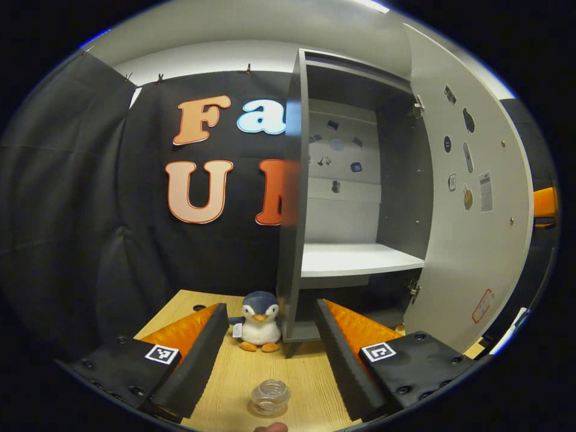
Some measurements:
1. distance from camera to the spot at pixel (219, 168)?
approx. 75.8 centimetres
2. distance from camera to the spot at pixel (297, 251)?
approx. 34.7 centimetres
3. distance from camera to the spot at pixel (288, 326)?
approx. 36.7 centimetres
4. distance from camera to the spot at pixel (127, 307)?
approx. 58.3 centimetres
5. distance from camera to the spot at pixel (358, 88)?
approx. 47.6 centimetres
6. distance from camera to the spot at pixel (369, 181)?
approx. 66.4 centimetres
